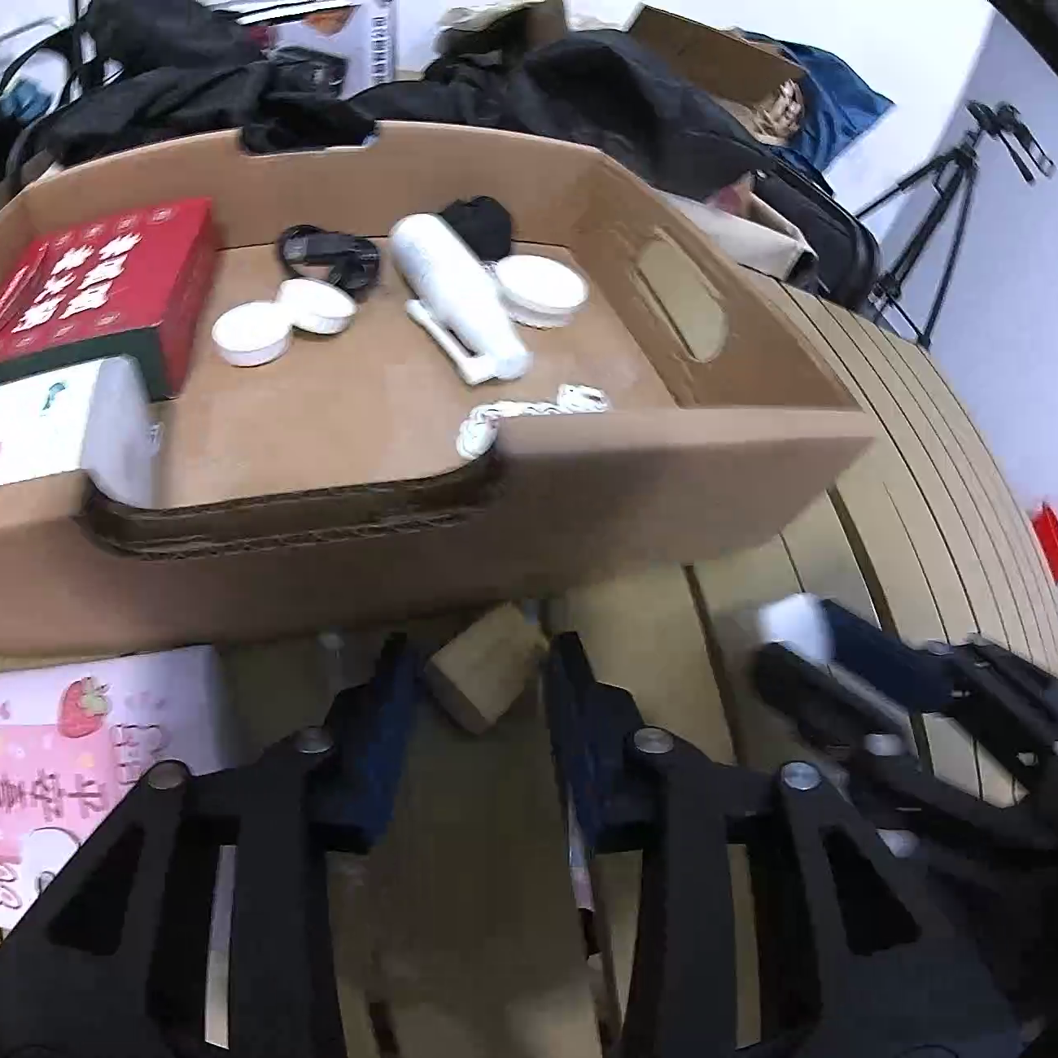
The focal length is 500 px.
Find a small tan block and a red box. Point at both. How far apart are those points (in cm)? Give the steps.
Small tan block: at (486, 680), depth ≈ 11.8 cm
Red box: at (87, 294), depth ≈ 13.2 cm
Difference across the image ≈ 19.6 cm
Depth difference = 13.2 - 11.8 = 1.4 cm
Total distance = √(difference across the image² + depth difference²) = √(19.6² + 1.4²) = 19.6 cm
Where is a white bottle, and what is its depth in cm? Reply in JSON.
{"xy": [457, 294], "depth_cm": 17.9}
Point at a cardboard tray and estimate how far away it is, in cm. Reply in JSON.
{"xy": [356, 562], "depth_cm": 9.4}
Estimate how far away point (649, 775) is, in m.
0.068
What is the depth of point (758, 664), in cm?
11.8
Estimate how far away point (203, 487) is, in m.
0.139
